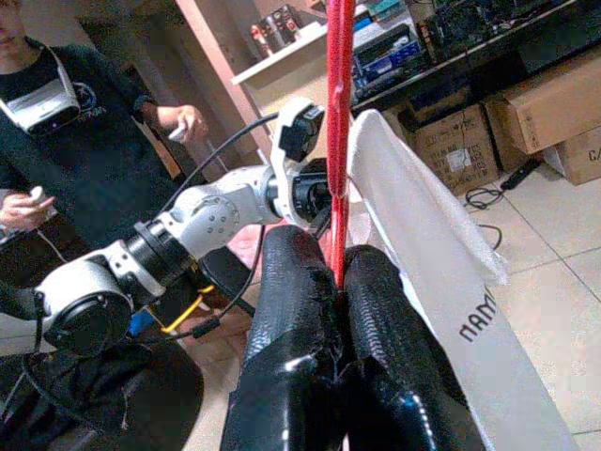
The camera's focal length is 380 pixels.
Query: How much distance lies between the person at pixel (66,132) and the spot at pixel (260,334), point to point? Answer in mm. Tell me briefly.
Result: I get 1062 millimetres.
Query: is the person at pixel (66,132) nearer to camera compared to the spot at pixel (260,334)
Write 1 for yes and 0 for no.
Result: 0
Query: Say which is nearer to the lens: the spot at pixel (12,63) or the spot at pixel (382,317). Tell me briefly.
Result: The spot at pixel (382,317) is nearer the lens.
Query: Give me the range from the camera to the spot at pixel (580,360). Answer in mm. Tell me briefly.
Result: Estimated at 890 millimetres.
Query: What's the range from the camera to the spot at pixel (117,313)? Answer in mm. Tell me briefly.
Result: Roughly 329 millimetres.
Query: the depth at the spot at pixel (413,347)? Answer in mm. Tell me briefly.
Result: About 61 millimetres.
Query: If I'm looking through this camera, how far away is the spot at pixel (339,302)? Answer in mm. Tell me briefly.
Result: About 76 millimetres.
